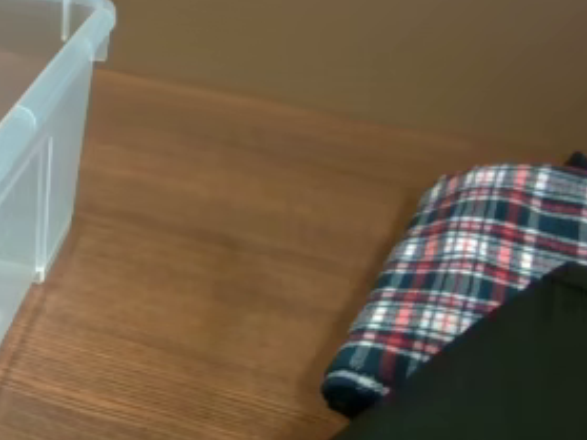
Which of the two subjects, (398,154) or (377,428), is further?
(398,154)

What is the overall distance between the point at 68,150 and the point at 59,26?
0.08 m

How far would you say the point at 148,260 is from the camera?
15.65 inches

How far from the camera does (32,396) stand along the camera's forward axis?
11.62 inches

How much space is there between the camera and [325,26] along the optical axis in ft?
1.92

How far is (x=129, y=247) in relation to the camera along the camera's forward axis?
403 mm

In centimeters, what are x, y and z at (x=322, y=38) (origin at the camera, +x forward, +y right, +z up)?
(59.1, 2.2, 15.1)

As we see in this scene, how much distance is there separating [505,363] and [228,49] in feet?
1.33

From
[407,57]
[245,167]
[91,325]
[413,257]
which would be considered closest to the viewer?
[91,325]

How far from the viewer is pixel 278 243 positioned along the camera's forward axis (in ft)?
1.45

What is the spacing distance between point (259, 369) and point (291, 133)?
0.901ft

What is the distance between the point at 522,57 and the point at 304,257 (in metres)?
0.28

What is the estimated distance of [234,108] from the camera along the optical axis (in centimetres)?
59.7

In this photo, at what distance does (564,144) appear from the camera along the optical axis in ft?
2.07

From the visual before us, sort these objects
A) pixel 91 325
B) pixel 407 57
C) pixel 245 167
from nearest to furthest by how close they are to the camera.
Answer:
1. pixel 91 325
2. pixel 245 167
3. pixel 407 57

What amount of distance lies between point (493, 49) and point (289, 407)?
1.240ft

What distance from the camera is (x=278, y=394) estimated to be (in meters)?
0.34

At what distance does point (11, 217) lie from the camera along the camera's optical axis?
283mm

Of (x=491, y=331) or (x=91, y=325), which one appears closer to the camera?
(x=491, y=331)

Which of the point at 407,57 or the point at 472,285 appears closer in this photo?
the point at 472,285

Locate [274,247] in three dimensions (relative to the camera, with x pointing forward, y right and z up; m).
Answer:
(0.436, -0.014, -0.017)

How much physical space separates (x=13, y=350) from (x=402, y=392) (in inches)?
7.12

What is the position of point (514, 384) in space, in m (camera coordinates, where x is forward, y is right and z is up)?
(0.268, 0.077, -0.059)
